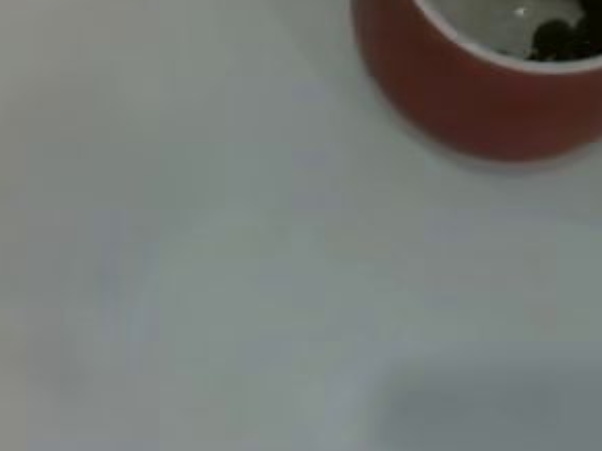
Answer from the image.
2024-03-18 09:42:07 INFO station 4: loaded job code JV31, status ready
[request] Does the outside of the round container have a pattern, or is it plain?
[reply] Plain, no visible pattern
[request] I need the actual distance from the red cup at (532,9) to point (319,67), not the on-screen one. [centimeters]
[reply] 6.9 centimeters
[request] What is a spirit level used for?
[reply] A spirit level is used to check whether a surface is level or upright.
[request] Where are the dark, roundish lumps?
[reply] They are inside the round container at the top right.
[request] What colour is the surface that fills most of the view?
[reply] The surface is a pale grey.
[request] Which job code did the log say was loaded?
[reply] The loaded job code was JV31.
